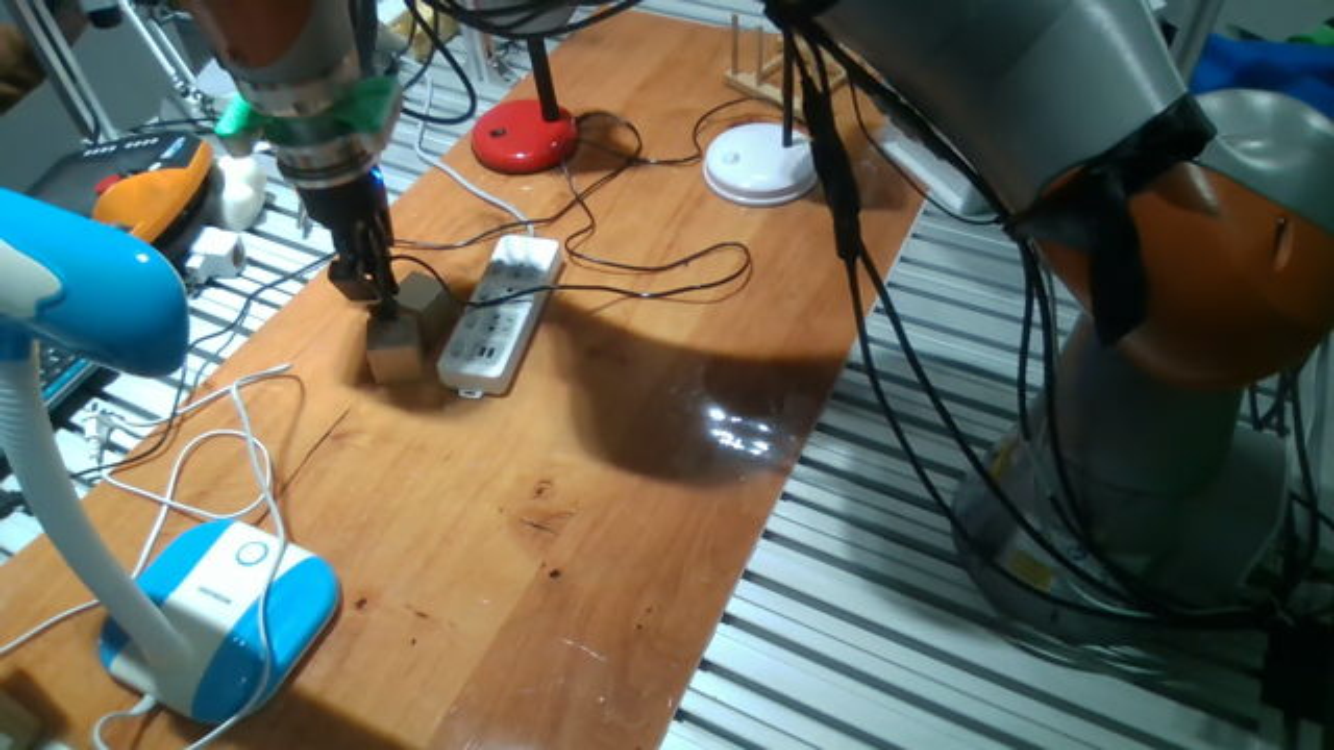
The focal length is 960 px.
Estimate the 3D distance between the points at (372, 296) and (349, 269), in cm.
5.0
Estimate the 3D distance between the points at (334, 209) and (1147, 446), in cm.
68.4
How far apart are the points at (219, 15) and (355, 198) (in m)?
0.194
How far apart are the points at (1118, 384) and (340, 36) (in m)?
0.639
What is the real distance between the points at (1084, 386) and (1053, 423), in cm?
3.4
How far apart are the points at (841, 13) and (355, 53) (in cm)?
43.9
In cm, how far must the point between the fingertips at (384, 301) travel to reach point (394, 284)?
2.1
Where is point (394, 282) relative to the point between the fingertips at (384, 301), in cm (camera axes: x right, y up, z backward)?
0.9, 2.0, -0.5
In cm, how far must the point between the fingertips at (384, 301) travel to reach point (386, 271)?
3.0
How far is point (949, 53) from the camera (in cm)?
51.7
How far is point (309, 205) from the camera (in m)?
0.857
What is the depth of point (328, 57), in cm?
75.0
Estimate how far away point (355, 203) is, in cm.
85.5
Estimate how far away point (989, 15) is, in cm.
49.9
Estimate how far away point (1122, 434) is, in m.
0.663
